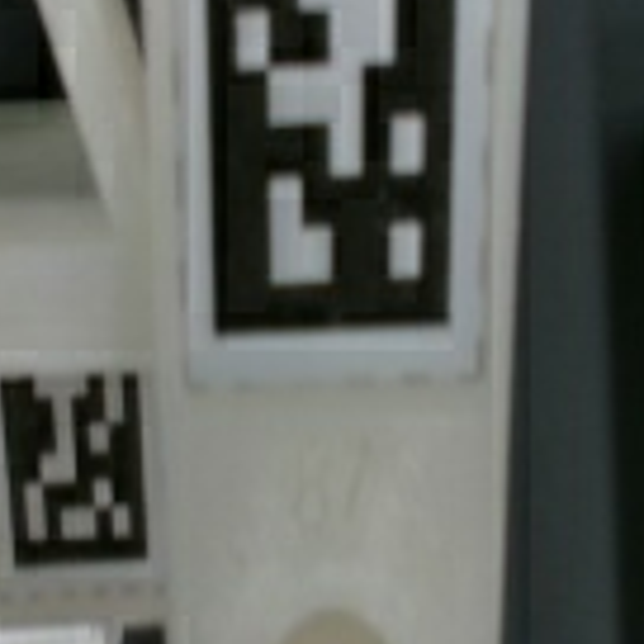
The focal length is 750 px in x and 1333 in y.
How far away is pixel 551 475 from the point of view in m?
0.22

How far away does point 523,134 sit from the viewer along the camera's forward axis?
0.671ft

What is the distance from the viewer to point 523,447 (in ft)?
0.72

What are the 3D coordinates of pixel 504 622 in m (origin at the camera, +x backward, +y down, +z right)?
(-0.227, 0.051, 0.054)

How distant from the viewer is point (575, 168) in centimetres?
20.7

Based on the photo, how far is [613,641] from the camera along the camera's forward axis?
0.23 metres

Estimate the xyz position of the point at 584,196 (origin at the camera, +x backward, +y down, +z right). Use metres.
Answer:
(-0.208, -0.019, 0.071)

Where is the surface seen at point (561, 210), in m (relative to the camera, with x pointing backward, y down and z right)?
(-0.208, -0.017, 0.065)

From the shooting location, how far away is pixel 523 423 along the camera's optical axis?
0.22 meters

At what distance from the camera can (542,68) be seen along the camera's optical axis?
0.663ft

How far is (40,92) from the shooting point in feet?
0.64

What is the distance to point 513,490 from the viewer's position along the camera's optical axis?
0.724 feet
